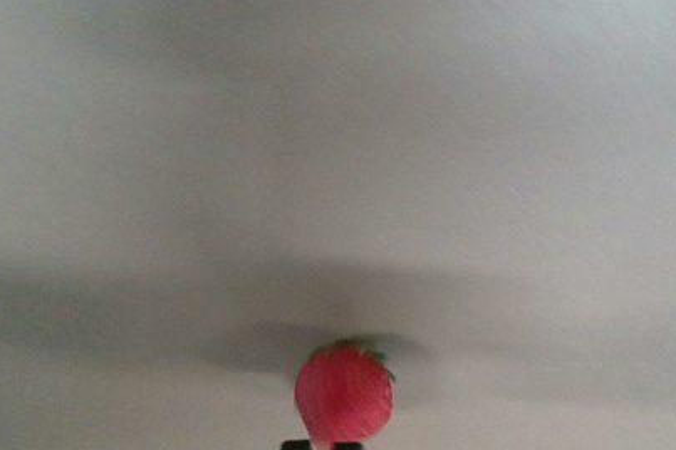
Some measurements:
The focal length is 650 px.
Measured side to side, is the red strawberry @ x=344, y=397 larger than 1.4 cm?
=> yep
